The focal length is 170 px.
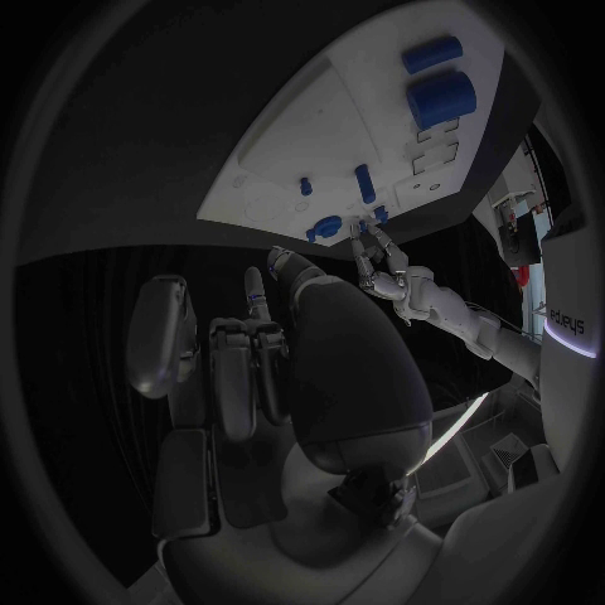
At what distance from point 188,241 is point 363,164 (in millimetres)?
285

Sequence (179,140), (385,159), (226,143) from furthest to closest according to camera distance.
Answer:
(385,159) → (226,143) → (179,140)

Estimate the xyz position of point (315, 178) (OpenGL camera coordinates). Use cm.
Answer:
(2.1, 11.8, -18.1)

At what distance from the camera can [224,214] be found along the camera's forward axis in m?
0.218

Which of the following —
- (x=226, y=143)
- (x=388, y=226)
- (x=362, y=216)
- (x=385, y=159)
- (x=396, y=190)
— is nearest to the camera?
(x=226, y=143)

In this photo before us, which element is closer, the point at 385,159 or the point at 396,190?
the point at 385,159

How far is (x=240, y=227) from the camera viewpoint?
277 mm

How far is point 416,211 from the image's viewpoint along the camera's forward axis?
0.375 meters

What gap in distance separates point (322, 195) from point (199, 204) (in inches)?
6.95

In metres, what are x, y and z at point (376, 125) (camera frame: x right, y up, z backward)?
(0.080, 0.145, -0.127)

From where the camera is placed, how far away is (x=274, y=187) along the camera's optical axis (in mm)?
197

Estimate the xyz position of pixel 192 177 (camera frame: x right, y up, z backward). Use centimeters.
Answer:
(-11.4, 10.8, -14.2)

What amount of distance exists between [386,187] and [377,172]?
78 mm

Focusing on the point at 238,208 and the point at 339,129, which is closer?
the point at 339,129

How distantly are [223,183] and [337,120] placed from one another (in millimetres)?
128

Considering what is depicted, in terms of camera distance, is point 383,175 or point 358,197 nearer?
point 383,175

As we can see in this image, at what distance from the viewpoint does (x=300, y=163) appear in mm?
151

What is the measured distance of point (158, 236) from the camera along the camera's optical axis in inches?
7.89

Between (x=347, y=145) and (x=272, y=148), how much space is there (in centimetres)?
7.4

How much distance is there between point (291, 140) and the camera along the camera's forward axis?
121mm

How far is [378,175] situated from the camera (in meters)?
0.213

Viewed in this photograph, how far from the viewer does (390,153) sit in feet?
0.548

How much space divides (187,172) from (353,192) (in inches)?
9.28
